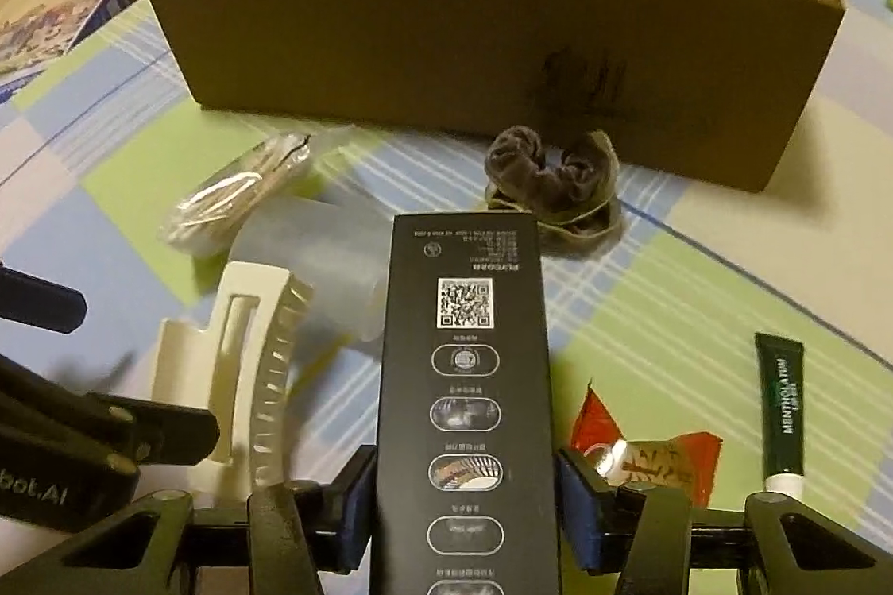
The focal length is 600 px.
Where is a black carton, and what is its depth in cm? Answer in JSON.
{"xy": [467, 404], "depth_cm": 12.6}
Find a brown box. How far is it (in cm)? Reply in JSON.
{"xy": [493, 31], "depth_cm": 24.0}
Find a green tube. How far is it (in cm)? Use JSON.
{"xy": [783, 412], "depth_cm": 21.1}
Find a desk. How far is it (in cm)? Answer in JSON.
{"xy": [827, 309], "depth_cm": 24.4}
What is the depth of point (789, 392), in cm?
21.6
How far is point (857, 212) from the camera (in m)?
0.271
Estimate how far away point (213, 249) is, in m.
0.246
